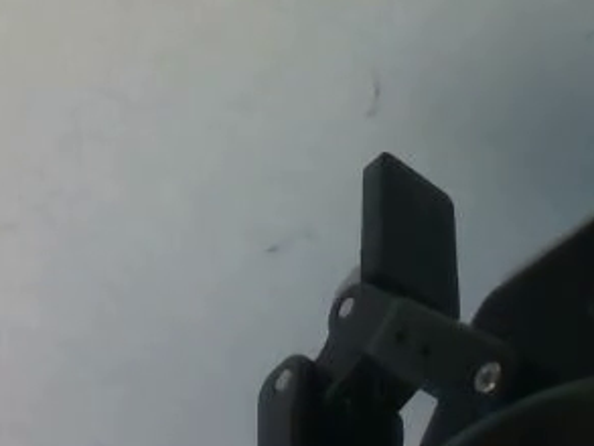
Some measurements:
Please tell me whether point 526,53 or point 7,209 is farther from the camera. Reply in plain English.
That's point 7,209.

Need depth of point 201,153 from the camera. Give it in meters. Reply in plain English.
Roughly 0.390 meters.

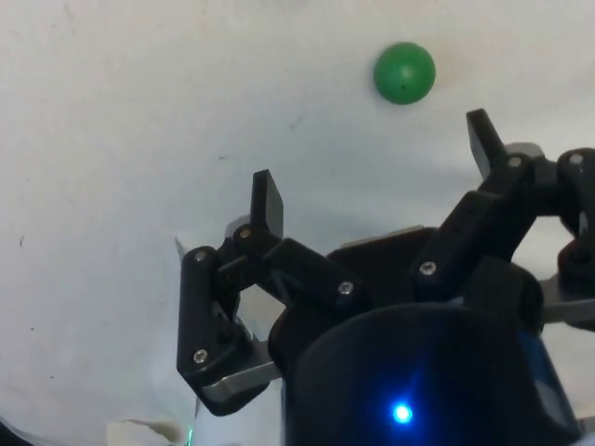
Please tell me whether the ball seen at 404,72 or point 100,222 is farther from the camera. Reply in plain English.
That's point 100,222.

Need depth of point 529,256 from the camera. Give it in meters. Reply in plain English.
Roughly 0.539 meters.

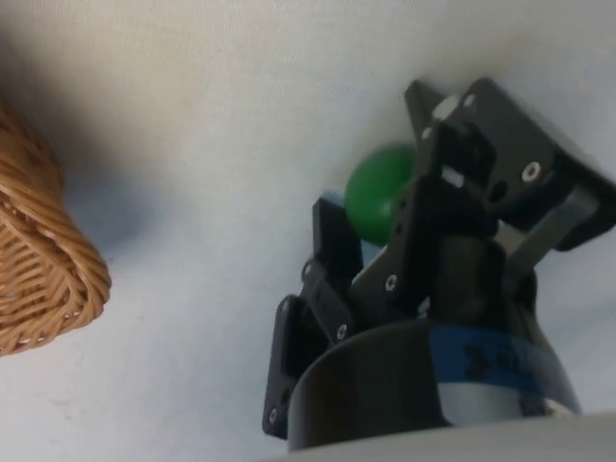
Please tell me whether point 301,234 or the ball seen at 373,200 is farther from the camera. Reply in plain English.
That's point 301,234.

Need depth of point 210,275 from the camera. Give it in meters. Reply in plain English.
Roughly 0.309 meters.

